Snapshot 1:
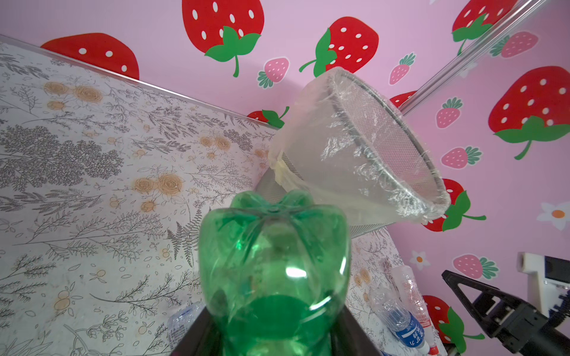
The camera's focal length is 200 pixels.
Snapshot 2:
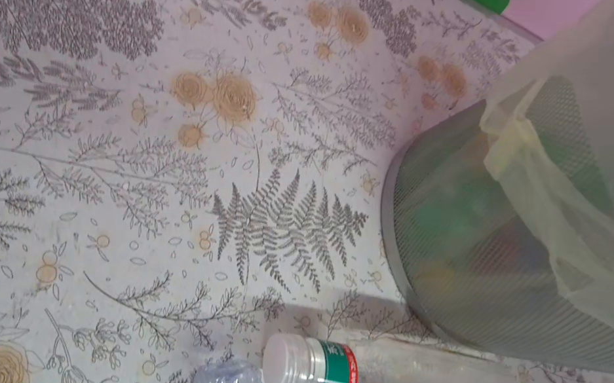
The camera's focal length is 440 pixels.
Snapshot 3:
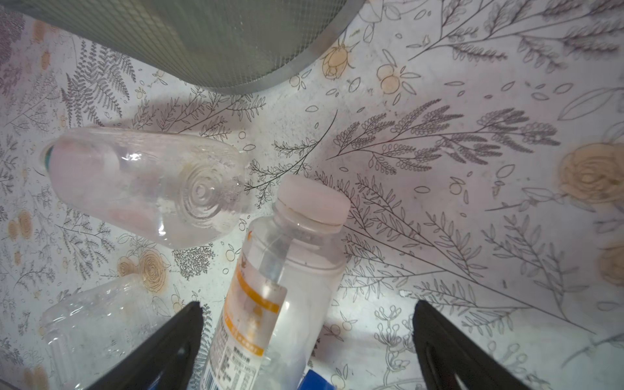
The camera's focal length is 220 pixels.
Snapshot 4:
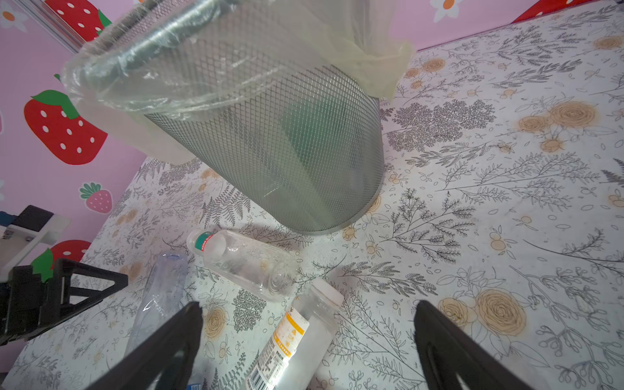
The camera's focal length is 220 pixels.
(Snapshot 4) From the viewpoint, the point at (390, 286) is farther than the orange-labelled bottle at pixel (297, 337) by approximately 41 mm.
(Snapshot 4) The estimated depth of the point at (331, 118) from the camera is 186 mm.
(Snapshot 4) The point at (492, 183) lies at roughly 283 mm from the camera.
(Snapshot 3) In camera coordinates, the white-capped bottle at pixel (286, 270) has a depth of 103 mm.
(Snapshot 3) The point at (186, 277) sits 201 mm from the camera.
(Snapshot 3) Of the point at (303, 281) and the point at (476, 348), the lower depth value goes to the point at (476, 348).
